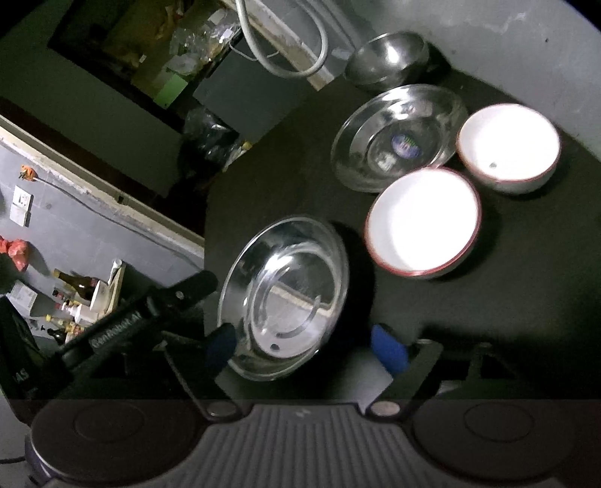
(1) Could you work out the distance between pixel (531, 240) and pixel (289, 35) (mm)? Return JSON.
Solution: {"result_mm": 731}
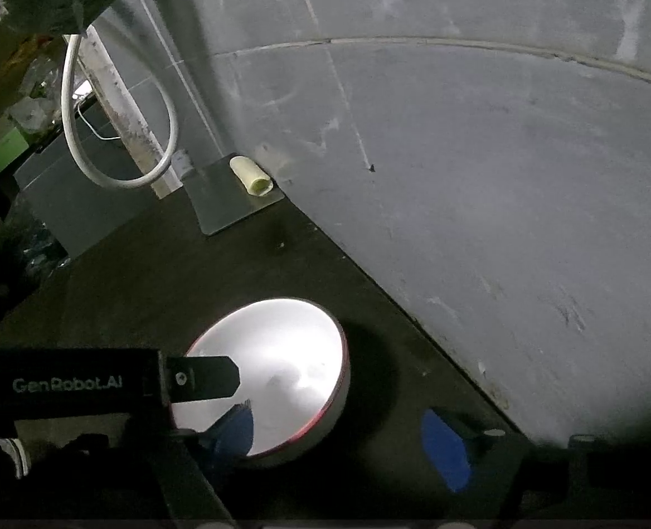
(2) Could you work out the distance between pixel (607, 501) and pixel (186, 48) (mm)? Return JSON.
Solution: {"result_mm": 529}
